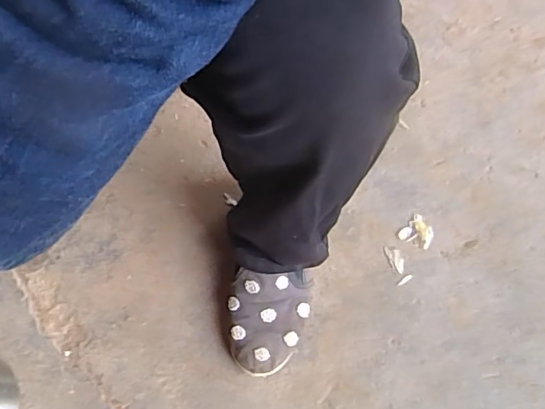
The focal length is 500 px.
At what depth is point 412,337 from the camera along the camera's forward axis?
552 millimetres

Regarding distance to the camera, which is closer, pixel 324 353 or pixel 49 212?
pixel 49 212

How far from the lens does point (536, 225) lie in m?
0.634

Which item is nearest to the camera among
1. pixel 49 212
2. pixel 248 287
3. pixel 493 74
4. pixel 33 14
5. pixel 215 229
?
pixel 33 14

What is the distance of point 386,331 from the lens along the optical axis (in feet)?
1.819

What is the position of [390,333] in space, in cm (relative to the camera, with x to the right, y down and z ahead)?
(12.8, 14.2, 55.3)

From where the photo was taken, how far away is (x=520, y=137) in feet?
2.250

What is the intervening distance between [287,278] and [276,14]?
14.13 inches

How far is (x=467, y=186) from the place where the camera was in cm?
65.1

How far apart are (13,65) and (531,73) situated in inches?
29.35

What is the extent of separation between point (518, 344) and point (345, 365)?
0.193 meters

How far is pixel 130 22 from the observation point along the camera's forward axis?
0.549ft

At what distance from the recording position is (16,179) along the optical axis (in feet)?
0.674

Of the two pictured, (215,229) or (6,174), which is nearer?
(6,174)

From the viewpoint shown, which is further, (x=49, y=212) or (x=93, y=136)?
(x=49, y=212)

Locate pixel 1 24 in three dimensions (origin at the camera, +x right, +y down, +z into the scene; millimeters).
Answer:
(-96, -64, 175)

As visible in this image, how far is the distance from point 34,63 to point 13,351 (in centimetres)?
44.0

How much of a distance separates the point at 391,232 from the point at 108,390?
36.6 centimetres

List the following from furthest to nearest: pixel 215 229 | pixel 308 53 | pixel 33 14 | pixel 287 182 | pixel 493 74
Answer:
pixel 493 74 > pixel 215 229 > pixel 287 182 > pixel 308 53 > pixel 33 14

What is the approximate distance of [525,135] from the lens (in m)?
0.691

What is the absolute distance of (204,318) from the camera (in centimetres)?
54.6

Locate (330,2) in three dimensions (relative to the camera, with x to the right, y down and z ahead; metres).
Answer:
(0.021, -0.075, 0.192)

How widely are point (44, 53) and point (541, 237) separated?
61.1cm
